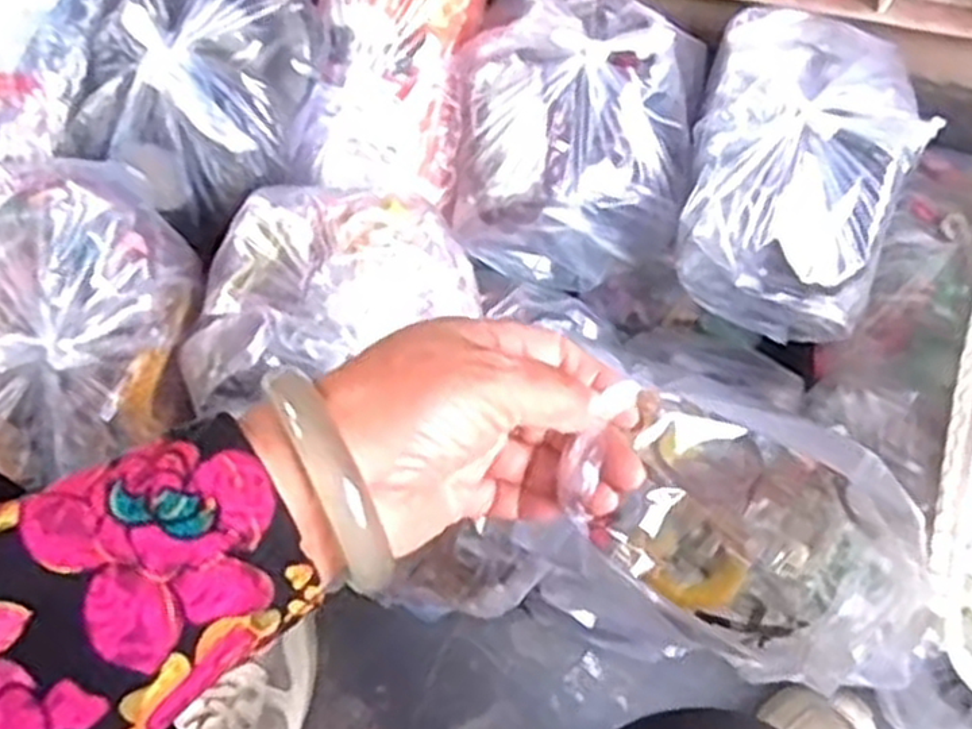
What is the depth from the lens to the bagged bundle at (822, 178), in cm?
56.1
